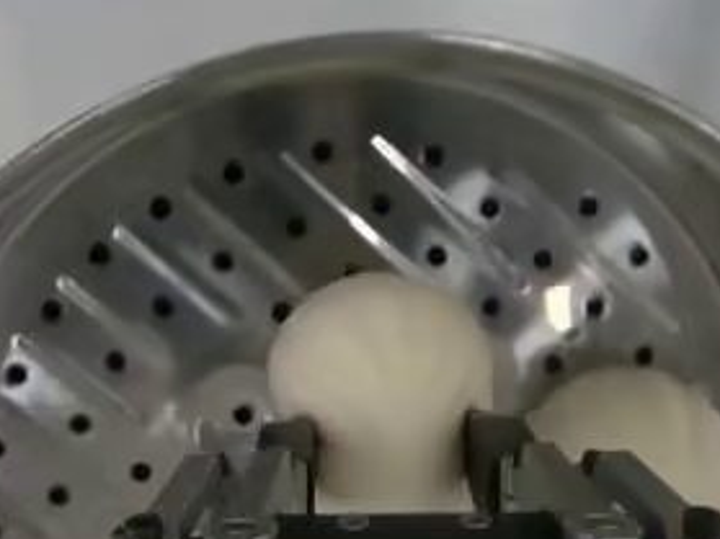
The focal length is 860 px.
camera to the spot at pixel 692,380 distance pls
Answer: Around 11.5in.
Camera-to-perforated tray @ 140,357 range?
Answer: Around 10.6in.
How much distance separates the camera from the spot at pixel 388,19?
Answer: Maybe 16.4in.
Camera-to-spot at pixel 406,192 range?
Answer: Its depth is about 10.7in.
